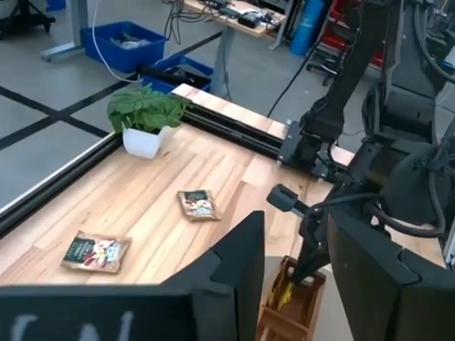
Jaw opening for the dark tea packet near (95, 254) in inches? Approx. 2.9in
What's the range from the camera to the dark tea packet near (95, 254) in inches? Approx. 16.8in
